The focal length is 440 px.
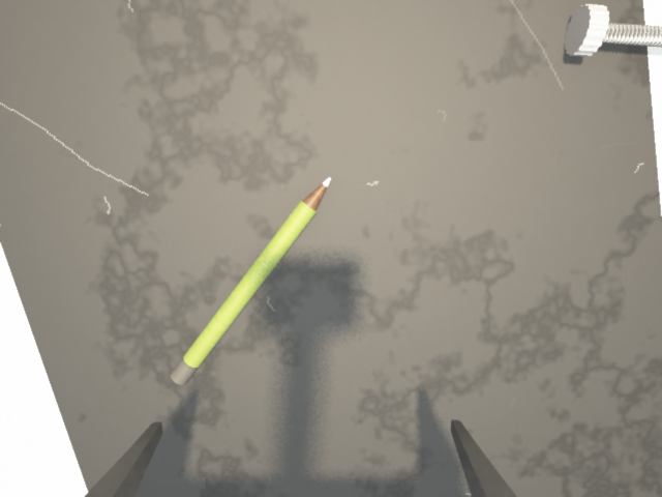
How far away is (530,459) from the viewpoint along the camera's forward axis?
230 mm

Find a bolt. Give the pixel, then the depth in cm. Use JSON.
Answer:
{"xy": [599, 30], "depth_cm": 17.6}

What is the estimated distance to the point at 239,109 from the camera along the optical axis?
200 millimetres

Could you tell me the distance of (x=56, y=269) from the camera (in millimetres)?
213

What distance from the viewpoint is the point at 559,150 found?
202 mm

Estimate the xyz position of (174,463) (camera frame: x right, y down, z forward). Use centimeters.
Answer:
(-8.2, 11.2, 23.1)

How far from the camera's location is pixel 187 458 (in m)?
0.231

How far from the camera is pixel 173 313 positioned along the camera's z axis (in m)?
0.217

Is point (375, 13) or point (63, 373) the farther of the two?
point (63, 373)

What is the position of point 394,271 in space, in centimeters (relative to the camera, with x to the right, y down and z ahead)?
(3.1, 1.1, 21.3)

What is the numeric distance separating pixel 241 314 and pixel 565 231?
0.160 meters

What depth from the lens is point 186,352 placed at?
0.705ft

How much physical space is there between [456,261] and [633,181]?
0.289 feet

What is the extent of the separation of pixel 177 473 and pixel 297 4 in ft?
0.776

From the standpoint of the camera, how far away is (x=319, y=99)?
0.652 feet

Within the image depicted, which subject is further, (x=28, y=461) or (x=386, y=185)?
(x=28, y=461)

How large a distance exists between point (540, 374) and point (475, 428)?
0.140 ft

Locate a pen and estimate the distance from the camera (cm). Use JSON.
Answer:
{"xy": [248, 285], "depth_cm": 20.5}
